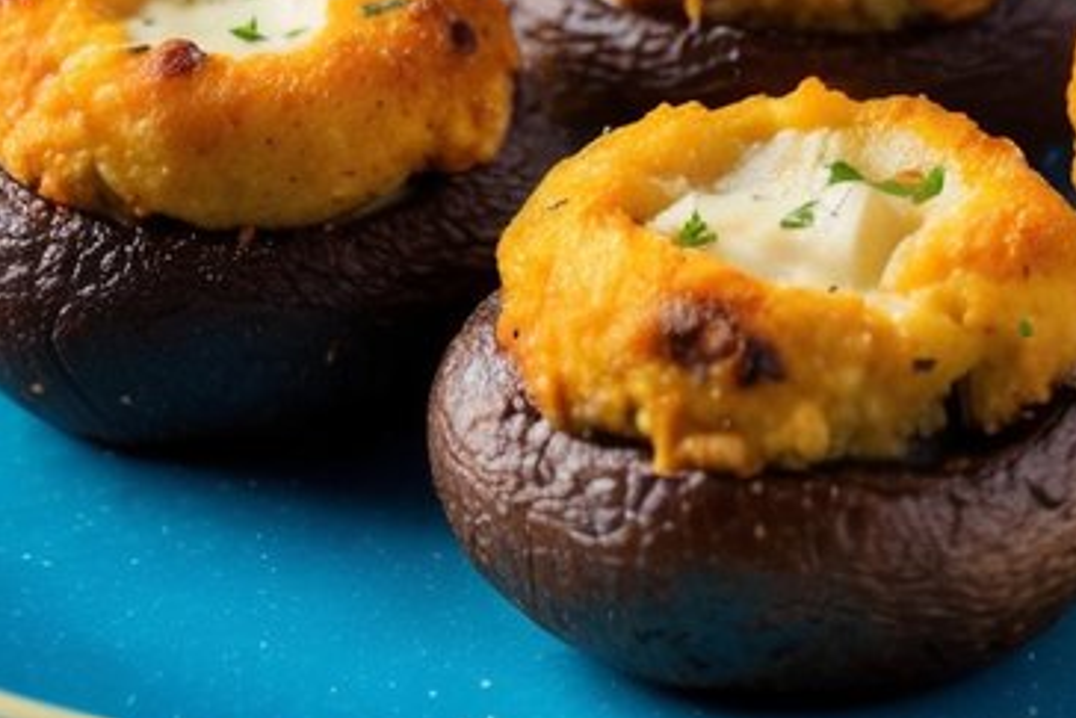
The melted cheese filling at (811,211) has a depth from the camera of 58 cm.
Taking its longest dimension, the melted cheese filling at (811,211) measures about 3 cm.
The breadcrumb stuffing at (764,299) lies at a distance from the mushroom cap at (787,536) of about 2 cm.
